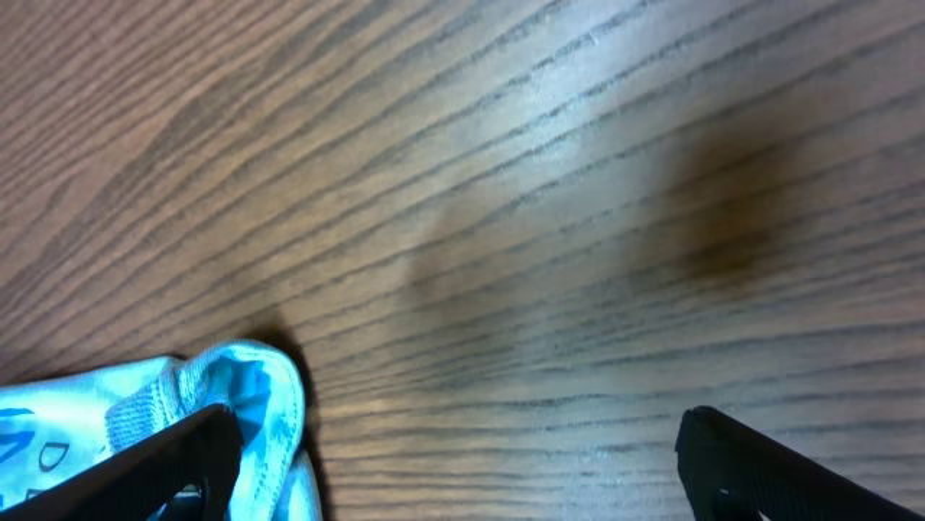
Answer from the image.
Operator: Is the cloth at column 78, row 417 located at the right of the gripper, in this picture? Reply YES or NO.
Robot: NO
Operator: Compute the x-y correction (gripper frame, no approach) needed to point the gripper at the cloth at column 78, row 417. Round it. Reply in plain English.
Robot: The in-plane displacement from the gripper axis to the cloth at column 78, row 417 amounts to 0.17 m left and 0.08 m down.
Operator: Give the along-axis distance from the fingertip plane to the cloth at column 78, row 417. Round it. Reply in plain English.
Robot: Depth-wise, along the approach, the cloth at column 78, row 417 lies in front of the fingers by 0.09 m.
